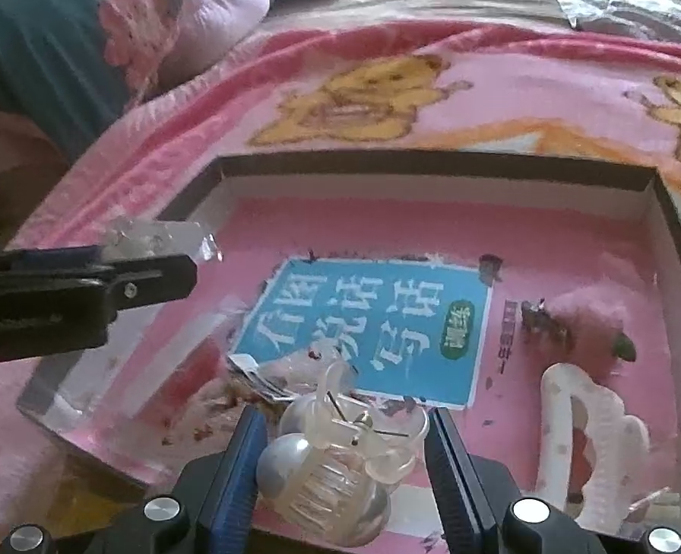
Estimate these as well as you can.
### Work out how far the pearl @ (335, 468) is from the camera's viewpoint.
Roughly 10.7 cm.

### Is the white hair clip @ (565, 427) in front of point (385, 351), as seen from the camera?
Yes

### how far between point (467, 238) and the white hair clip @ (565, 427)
That's roughly 14.3 cm.

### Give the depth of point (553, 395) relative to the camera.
Close to 15.1 cm.

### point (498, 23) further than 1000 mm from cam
No

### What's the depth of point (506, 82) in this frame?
I'd estimate 42.1 cm.

